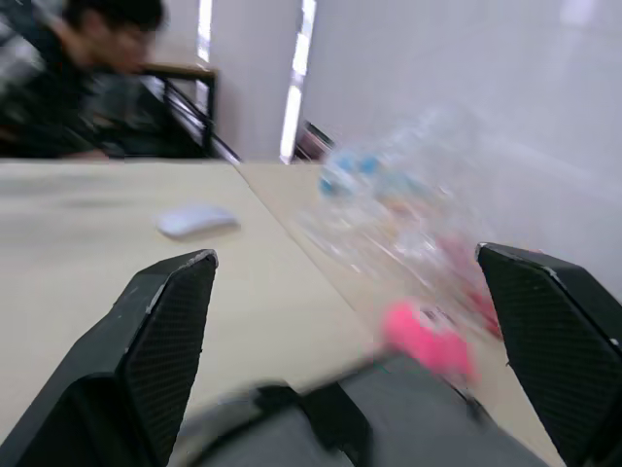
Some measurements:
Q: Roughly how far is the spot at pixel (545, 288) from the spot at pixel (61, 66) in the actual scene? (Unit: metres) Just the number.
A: 1.076
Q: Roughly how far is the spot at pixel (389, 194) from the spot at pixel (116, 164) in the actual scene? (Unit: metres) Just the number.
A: 0.509
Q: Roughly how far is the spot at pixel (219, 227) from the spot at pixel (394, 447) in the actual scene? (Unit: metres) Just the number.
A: 0.390
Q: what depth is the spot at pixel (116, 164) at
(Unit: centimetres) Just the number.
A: 69.9
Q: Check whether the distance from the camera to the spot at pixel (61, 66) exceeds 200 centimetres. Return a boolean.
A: false
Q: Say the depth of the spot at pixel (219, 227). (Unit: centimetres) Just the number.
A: 56.1
